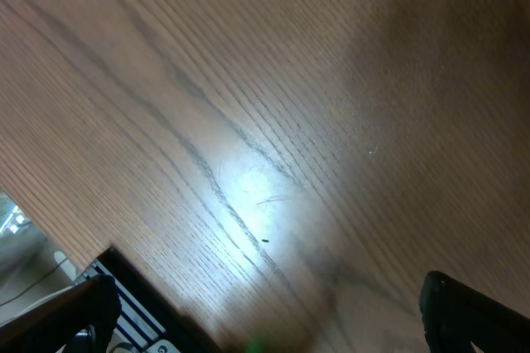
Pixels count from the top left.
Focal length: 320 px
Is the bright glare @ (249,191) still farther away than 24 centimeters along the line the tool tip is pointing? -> Nope
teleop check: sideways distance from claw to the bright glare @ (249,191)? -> 1.0 centimeters left
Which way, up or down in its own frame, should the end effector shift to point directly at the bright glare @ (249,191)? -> Down
